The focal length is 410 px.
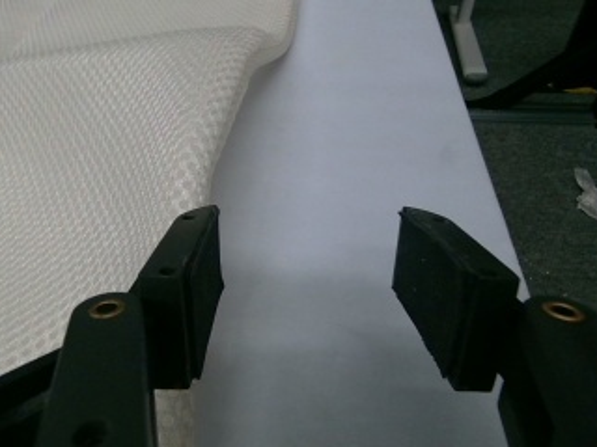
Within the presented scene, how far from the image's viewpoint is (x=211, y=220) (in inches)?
3.62

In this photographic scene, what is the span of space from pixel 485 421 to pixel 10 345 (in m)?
0.14

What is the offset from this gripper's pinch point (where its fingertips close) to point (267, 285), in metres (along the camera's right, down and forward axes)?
(-0.012, 0.015, 0.023)

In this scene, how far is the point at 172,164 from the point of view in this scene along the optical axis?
5.15 inches

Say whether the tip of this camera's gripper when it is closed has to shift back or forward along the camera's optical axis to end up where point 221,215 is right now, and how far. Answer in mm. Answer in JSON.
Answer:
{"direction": "forward", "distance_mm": 43}

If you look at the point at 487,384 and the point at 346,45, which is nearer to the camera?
the point at 487,384

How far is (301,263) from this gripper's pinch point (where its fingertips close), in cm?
2.9

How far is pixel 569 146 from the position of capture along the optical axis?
118.8cm

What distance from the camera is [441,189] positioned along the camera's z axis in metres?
0.16

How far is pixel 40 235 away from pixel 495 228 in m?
0.17

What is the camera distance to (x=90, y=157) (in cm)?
16.7

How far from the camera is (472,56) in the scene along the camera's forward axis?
4.845 ft

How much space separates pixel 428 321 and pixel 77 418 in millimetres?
67

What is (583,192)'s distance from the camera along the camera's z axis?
1082 millimetres

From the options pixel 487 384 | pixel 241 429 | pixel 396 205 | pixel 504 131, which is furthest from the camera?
pixel 504 131

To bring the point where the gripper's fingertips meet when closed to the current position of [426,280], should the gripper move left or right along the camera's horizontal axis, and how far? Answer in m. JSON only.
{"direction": "right", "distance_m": 0.025}

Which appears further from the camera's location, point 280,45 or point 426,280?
point 280,45

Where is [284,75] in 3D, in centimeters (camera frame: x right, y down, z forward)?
(-0.8, -7.8, 21.3)

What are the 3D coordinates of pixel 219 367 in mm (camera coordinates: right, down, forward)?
(-24, 43, 119)

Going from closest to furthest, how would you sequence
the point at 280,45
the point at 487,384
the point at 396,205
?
the point at 487,384 < the point at 396,205 < the point at 280,45

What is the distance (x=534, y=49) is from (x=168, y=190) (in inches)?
71.69

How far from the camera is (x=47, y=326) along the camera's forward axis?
0.421 feet

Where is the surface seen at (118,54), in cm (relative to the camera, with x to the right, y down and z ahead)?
(-7.8, -7.3, 16.9)

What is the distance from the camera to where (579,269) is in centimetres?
94.9

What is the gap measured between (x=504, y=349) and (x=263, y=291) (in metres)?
0.08

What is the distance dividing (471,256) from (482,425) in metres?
0.06

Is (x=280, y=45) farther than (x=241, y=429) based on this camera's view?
Yes
